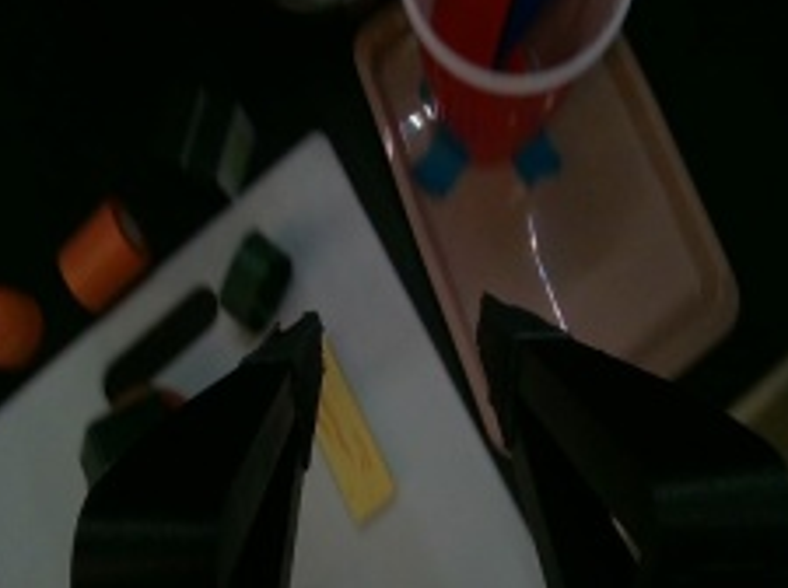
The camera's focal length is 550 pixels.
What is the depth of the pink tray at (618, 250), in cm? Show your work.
Real size ≈ 15.0 cm
Edges: (418, 236), (671, 142)
Size in pixels = √((671 − 418)² + (236 − 142)²) = 270 px
Depth = focal length × real size / size in pixels = 550 × 15.0 / 270 = 30.6 cm
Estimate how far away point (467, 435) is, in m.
0.305
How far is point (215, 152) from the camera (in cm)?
31.9
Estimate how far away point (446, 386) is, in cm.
31.1
